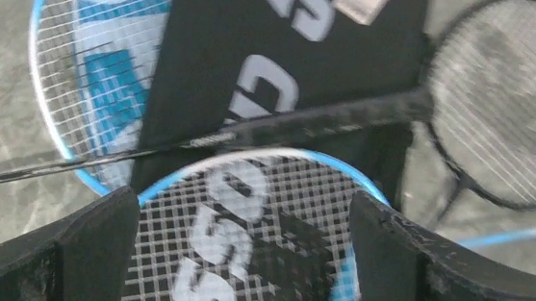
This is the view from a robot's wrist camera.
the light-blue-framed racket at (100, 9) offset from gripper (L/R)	Left by 13 cm.
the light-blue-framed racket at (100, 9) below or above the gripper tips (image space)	Above.
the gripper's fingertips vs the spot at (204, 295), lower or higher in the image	Higher.
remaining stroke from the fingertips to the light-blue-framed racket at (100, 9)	22 cm.
